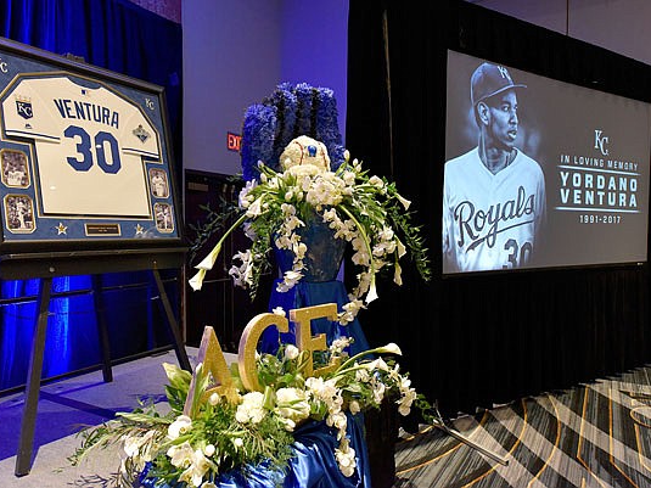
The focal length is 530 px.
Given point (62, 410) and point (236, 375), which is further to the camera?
point (62, 410)

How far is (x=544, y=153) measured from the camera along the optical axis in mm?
3399

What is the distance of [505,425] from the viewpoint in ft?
9.66

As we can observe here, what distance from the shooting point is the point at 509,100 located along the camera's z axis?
3197 millimetres

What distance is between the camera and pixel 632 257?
13.4ft

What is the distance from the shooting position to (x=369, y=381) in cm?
139

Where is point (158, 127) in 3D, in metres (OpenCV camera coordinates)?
(-0.72, -0.51, 2.29)

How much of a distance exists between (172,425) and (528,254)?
2.81 metres

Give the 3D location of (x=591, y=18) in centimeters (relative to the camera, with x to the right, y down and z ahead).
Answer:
(237, -200, 469)

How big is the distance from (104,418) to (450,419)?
1.85 m

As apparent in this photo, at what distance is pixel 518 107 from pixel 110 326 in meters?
2.85

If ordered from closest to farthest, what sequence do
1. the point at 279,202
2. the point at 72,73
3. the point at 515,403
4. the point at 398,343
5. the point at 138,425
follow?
the point at 138,425
the point at 279,202
the point at 72,73
the point at 398,343
the point at 515,403

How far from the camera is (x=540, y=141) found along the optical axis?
133 inches

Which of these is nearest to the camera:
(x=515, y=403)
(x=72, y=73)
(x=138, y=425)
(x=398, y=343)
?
(x=138, y=425)

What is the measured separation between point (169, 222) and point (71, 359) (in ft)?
4.26

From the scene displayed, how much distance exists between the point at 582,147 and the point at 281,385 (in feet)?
10.4

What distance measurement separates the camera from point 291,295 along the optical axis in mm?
1721

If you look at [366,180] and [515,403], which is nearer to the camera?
[366,180]

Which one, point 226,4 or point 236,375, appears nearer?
point 236,375

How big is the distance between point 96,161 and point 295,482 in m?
1.42

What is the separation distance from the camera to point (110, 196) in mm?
2018

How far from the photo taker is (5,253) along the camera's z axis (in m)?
1.63

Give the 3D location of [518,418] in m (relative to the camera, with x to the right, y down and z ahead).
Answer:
(1.12, 1.01, 3.06)
